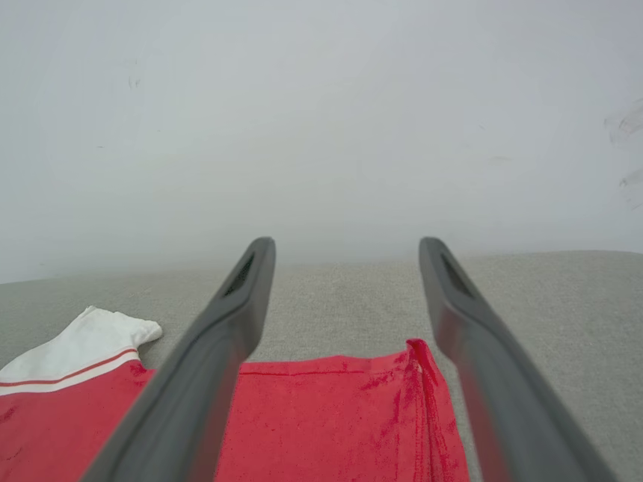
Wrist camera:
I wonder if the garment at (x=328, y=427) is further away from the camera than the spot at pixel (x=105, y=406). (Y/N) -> N
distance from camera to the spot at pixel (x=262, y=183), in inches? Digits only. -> 24.7
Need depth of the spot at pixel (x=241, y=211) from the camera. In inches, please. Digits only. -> 26.0
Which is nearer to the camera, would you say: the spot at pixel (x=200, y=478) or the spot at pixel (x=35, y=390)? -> spot at pixel (x=200, y=478)
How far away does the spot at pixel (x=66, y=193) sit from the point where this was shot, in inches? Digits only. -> 27.8
